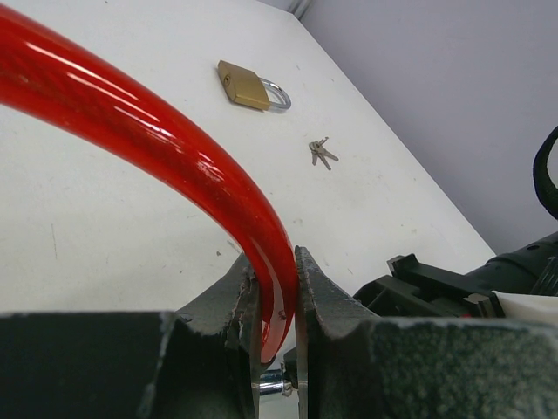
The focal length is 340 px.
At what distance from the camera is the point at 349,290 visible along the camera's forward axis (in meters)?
0.32

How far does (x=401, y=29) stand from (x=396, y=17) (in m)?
0.03

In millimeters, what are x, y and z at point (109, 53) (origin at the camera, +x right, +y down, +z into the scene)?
(-166, -155, 330)

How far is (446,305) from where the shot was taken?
0.530ft

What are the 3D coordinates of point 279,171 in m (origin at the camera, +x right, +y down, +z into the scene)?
(0.000, -0.045, 0.372)

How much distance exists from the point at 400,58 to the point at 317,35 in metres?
0.21

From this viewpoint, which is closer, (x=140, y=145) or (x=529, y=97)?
(x=140, y=145)

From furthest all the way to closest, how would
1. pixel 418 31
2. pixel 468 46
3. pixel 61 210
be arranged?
1. pixel 418 31
2. pixel 468 46
3. pixel 61 210

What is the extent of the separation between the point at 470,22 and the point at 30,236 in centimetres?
69.8

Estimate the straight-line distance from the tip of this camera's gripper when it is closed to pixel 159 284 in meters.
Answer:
0.11

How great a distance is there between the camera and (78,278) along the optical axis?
0.20 meters

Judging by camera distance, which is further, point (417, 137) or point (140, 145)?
point (417, 137)

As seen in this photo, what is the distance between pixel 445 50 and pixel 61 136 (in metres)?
0.63

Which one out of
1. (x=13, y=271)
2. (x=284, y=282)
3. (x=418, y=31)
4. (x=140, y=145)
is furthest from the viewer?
(x=418, y=31)

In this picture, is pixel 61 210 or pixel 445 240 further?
pixel 445 240

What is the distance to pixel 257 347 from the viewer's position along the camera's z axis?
0.328 ft

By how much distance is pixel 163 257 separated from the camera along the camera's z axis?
0.775 feet

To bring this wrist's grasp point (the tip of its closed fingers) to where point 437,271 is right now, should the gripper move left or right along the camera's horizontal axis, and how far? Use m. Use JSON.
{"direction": "right", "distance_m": 0.088}

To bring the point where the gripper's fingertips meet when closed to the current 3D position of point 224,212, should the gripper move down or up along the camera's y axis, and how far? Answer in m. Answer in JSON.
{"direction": "up", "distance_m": 0.018}

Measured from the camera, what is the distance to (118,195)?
0.24 m

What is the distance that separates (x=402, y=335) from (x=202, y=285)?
0.22m

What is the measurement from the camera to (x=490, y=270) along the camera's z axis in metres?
0.18

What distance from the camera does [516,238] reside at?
1.964 feet

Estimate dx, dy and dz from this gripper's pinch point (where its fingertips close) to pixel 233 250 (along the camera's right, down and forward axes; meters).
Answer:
(-0.037, 0.012, 0.125)

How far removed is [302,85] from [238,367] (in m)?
0.54

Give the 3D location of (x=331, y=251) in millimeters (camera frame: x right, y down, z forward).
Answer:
(52, 39, 342)

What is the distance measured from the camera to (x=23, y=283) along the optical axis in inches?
7.14
